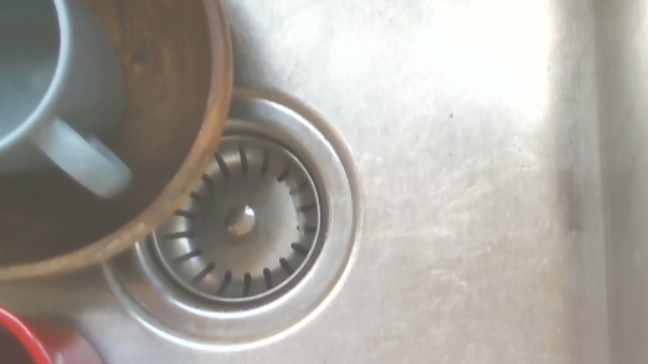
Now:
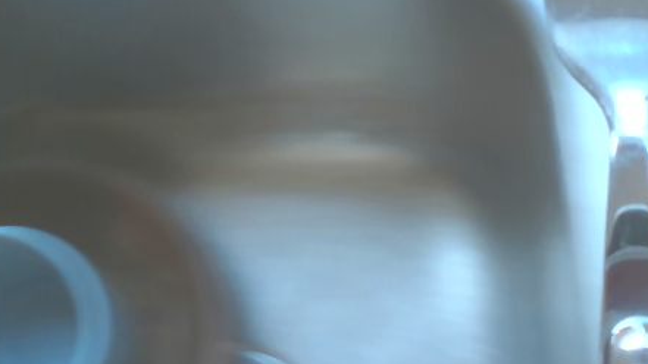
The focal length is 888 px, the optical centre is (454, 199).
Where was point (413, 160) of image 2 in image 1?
out of view
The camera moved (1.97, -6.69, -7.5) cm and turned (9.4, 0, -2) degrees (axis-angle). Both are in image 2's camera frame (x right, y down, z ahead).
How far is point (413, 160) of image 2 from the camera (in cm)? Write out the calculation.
Same point in image 1: out of view, so can't triangulate
Depth by eye ≈ 42.4 cm
